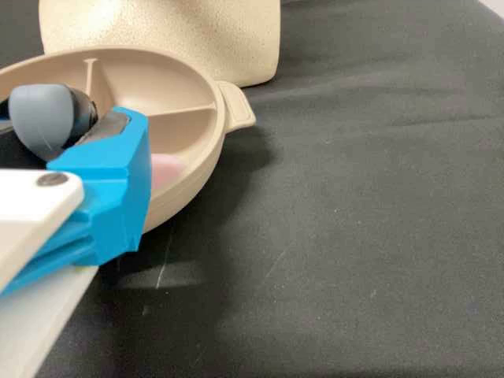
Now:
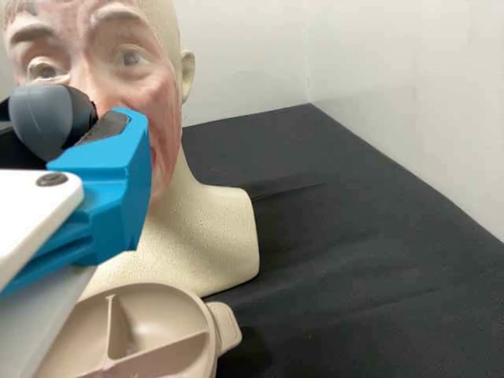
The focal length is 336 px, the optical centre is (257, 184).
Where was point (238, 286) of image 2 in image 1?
[247, 86]
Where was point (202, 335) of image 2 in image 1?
[207, 112]
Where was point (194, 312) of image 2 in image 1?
[199, 87]
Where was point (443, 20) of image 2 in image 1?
out of view
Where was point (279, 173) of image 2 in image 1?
out of view
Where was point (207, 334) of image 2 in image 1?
[213, 110]
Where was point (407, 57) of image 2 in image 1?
out of view
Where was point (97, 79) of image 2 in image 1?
out of view
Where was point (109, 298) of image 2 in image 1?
[88, 61]
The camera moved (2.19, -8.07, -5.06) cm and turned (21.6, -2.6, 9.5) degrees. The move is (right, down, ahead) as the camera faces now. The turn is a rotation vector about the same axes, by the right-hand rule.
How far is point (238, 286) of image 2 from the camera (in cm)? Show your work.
In image 1: (247, 86)
Lens distortion: small
Without the rotation = (247, 86) rotated by (-21.6, 2.6, -9.5) degrees = (257, 217)
Parallax in y = 217 - 286 = -69 px
Pixels from centre = 217 - 184 = 33 px
Depth = (focal length × move down - pixels from centre × move ahead) / parallax = (336 × (-8.07) - 33 × (-5.06)) / (-69) = (-2711.52 - (-166.98)) / (-69) = -2544.54 / (-69) = 36.9 cm
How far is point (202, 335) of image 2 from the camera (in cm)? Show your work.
In image 1: (207, 112)
Lens distortion: small
Without the rotation = (207, 112) rotated by (-21.6, 2.6, -9.5) degrees = (222, 248)
Parallax in y = 248 - 335 = -87 px
Pixels from centre = 248 - 184 = 64 px
Depth = (focal length × move down - pixels from centre × move ahead) / parallax = (336 × (-8.07) - 64 × (-5.06)) / (-87) = (-2711.52 - (-323.84)) / (-87) = -2387.68 / (-87) = 27.4 cm
